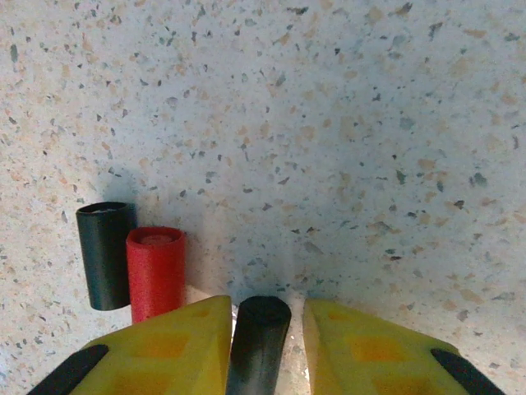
Operator: Sliding the black cap at [259, 341] straight sideways in the image until it meets the red cap at [155, 271], which direction would it travel: left or right?
Robot: Left
Operator: Suppose the red cap at [155, 271] stays put and the black cap at [259, 341] is blown toward it. Would the black cap at [259, 341] drift to the right in the photo?
Robot: No
